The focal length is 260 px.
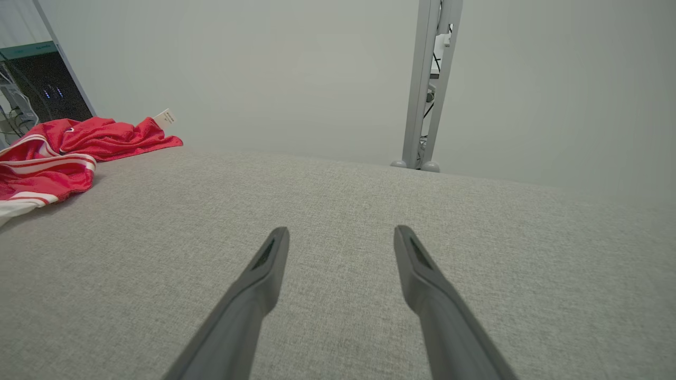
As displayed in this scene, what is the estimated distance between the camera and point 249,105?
633mm

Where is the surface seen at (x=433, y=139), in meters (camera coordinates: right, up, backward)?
(0.207, 0.157, -0.563)

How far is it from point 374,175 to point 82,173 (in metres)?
0.354

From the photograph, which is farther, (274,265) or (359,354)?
(359,354)

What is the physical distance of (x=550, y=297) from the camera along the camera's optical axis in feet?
0.522

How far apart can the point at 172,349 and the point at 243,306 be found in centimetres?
10.7

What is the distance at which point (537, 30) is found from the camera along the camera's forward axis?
1.326ft

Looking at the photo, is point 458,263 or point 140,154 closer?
point 458,263

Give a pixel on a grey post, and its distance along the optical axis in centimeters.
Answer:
(428,84), 50.3 centimeters

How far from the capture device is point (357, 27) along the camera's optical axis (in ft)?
1.555

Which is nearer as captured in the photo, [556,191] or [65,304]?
[65,304]

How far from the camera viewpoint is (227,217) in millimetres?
230

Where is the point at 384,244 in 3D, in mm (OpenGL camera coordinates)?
(36, -25, -198)

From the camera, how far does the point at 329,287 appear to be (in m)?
0.167

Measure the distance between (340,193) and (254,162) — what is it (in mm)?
145

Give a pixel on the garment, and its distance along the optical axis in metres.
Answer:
(58, 153), 0.336 metres

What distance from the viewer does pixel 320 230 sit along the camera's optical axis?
0.213m

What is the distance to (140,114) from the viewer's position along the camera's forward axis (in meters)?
0.757

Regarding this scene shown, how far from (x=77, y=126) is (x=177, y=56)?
1.122ft
